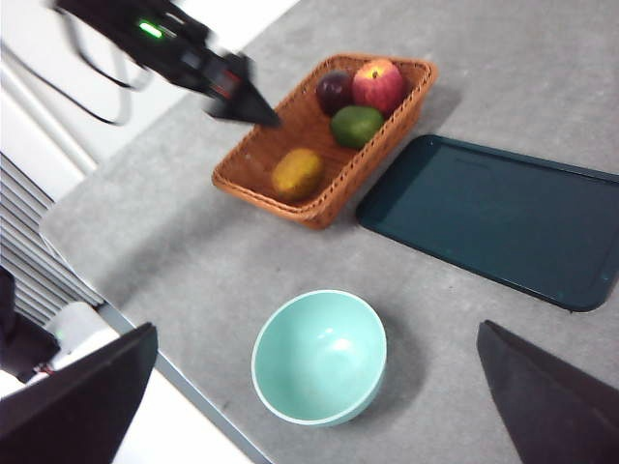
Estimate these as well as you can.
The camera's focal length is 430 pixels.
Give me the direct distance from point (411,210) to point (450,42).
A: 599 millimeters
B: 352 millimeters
B
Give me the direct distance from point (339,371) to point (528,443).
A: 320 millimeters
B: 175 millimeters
A
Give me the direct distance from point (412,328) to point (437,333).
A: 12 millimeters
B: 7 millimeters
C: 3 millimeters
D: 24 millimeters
D
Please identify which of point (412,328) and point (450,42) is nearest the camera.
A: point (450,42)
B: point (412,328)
B
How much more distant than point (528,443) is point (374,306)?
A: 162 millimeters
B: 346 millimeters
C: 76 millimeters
B
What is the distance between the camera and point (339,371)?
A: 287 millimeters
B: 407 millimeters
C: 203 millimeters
B
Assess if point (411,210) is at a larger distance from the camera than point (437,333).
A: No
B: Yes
B
